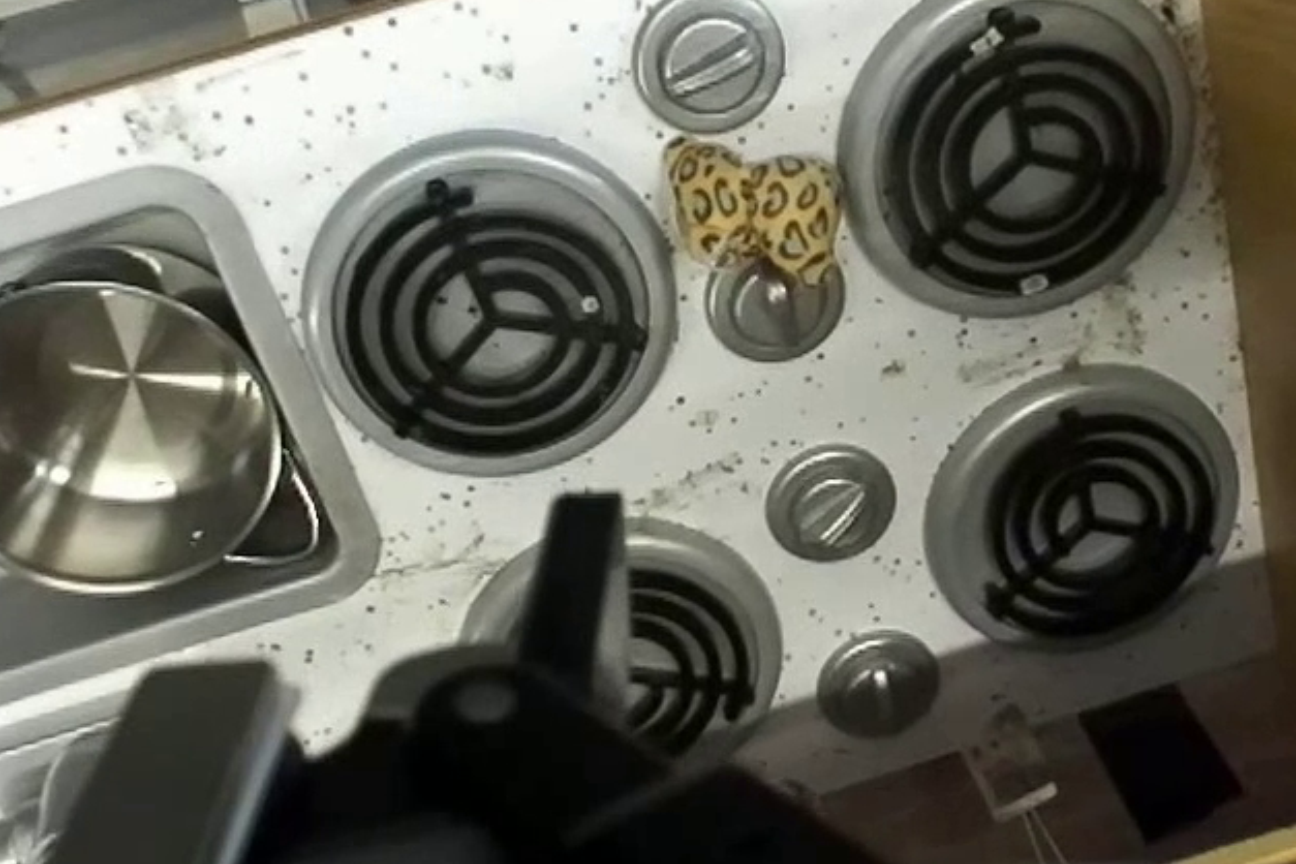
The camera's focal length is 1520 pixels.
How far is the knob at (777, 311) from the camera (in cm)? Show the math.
True size ≈ 5.0 cm
Opposite edges: (707, 298), (837, 322)
Size in pixels = √((837 - 707)² + (322 - 298)²) = 132 px
Distance from the camera = focal length × true size / size in pixels = 1520 × 5.0 / 132 = 57.6 cm
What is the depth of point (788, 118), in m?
0.545
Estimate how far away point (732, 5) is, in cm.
52.0
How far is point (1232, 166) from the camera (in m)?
0.566
